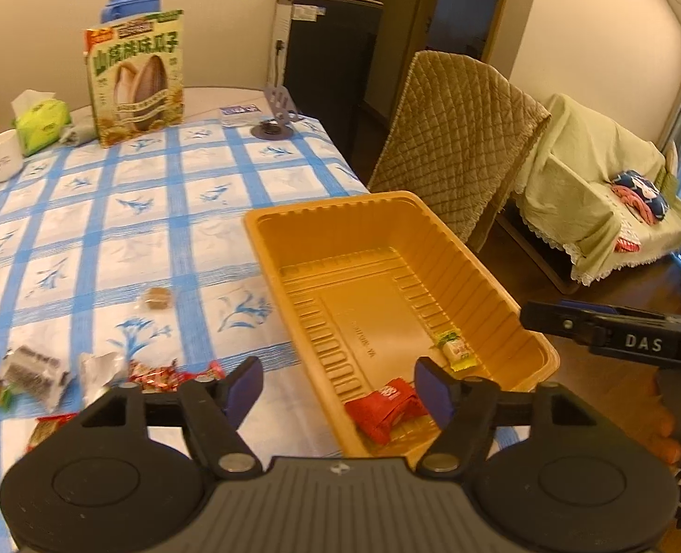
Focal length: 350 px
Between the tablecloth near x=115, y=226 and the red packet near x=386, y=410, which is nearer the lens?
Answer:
red packet
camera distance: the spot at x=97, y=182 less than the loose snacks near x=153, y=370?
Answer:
No.
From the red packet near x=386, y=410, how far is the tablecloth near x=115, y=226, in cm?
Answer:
39.7
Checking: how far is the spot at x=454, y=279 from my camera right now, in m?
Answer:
0.367
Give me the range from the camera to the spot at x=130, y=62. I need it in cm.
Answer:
45.9
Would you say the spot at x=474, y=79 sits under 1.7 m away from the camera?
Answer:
Yes.
